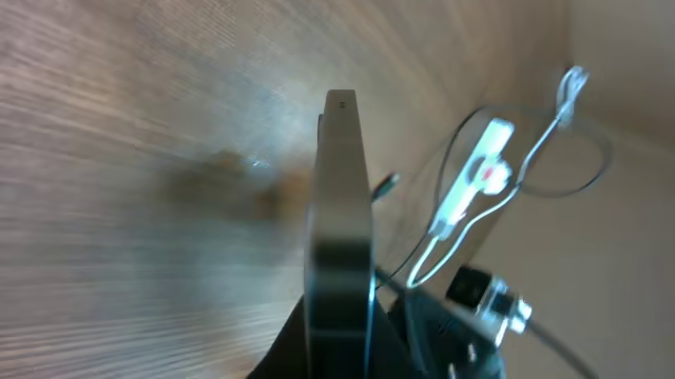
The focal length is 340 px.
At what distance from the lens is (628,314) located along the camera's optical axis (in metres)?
0.71

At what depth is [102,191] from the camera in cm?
18.4

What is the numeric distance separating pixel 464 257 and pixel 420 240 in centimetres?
32.3

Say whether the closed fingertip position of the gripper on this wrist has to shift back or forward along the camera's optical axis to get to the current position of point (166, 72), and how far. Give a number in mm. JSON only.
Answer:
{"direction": "forward", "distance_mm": 83}

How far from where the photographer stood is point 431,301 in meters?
0.24

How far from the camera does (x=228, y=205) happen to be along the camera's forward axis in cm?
24.9

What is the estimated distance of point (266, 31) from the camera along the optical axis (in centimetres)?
20.5

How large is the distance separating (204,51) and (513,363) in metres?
0.93

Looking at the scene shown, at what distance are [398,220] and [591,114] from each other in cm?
63.8

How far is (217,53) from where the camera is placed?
0.19 meters

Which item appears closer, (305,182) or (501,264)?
(305,182)

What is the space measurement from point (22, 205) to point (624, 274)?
966mm

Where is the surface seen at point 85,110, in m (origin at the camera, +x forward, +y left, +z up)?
(0.162, 0.121, 0.039)

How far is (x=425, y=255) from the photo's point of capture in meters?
0.58

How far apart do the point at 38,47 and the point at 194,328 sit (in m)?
0.23

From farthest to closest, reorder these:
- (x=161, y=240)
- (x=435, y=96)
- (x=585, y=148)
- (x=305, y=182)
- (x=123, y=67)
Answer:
1. (x=585, y=148)
2. (x=435, y=96)
3. (x=305, y=182)
4. (x=161, y=240)
5. (x=123, y=67)

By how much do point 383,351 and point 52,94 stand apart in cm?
17.7

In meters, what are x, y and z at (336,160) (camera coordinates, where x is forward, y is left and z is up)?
(0.079, 0.000, 0.007)

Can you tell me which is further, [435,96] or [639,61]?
[639,61]

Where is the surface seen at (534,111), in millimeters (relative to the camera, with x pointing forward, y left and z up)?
(650, -375, 152)

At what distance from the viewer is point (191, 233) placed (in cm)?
23.8

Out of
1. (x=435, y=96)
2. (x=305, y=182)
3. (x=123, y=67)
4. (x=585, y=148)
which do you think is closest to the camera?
(x=123, y=67)

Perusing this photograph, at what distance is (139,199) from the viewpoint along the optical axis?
20.1 centimetres

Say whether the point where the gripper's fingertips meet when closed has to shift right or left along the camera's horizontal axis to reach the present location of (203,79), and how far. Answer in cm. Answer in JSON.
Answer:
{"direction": "left", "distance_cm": 7.6}

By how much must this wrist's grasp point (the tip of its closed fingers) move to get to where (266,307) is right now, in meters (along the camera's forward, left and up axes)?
(0.250, 0.072, -0.085)

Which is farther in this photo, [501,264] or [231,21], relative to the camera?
[501,264]

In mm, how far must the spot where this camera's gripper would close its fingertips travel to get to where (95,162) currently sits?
156
